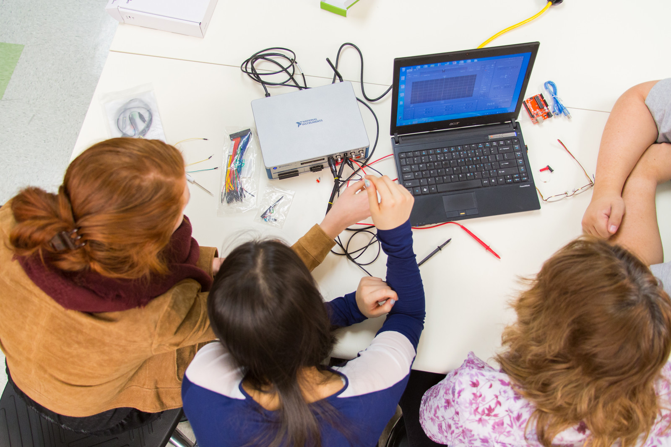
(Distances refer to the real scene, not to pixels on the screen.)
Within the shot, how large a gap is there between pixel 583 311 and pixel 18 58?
8.36 feet

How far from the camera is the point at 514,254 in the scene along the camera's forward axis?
94 cm

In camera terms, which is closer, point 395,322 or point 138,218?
point 138,218

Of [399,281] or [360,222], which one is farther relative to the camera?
[360,222]

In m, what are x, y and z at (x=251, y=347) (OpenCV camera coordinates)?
(-0.14, 0.20, 0.62)

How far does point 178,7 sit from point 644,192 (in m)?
1.36

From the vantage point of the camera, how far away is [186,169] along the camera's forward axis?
101cm

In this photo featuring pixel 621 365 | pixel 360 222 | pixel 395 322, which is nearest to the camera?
pixel 621 365

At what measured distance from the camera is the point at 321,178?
102cm

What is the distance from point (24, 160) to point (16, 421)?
52.6 inches

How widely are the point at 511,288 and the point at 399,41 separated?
77 centimetres

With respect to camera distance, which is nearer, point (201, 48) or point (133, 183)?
point (133, 183)

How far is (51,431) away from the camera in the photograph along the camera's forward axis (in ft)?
2.95

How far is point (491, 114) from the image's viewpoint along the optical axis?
998 millimetres

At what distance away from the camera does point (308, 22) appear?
116 cm

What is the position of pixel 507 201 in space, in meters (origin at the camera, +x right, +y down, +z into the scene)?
(0.44, -0.06, 0.98)

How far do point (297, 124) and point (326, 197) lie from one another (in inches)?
8.0

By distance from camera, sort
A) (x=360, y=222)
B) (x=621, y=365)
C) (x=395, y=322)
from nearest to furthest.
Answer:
(x=621, y=365) → (x=395, y=322) → (x=360, y=222)

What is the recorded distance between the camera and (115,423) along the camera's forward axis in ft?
2.87

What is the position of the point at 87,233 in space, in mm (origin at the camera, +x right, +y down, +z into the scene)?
(-380, 15, 580)

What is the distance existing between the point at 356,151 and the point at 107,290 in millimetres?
632

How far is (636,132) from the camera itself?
0.97m

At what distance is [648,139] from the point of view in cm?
99
